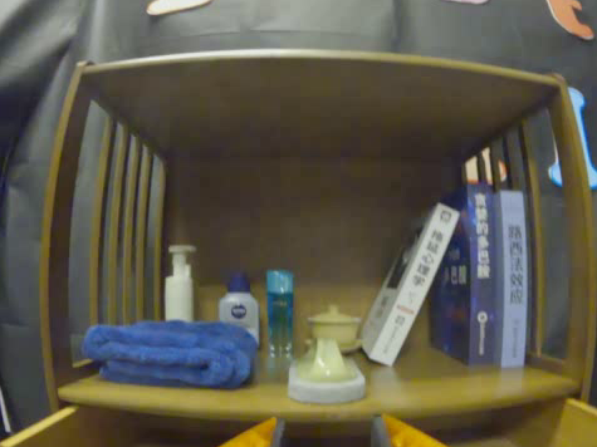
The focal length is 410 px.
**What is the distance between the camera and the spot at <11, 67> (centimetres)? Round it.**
64 cm

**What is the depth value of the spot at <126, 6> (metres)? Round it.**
0.89 m

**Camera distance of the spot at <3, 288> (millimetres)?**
646 mm

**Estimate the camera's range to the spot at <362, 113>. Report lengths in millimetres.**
543 mm

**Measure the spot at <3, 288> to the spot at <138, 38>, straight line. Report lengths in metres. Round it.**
0.72 m

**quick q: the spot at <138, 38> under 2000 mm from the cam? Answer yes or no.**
yes

